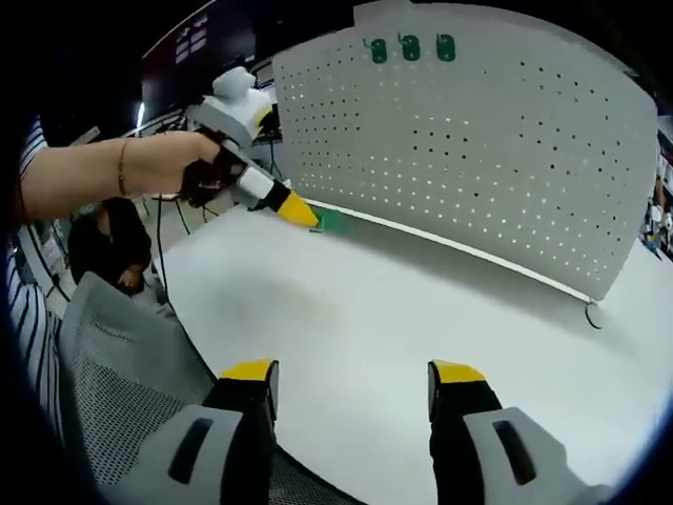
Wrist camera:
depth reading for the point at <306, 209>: 8.8 inches
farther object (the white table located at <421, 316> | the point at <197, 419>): The white table located at <421, 316>
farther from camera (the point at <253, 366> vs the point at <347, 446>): The point at <347, 446>
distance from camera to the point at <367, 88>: 10.8 inches
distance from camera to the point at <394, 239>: 14.9 inches
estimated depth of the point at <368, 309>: 10.5 inches
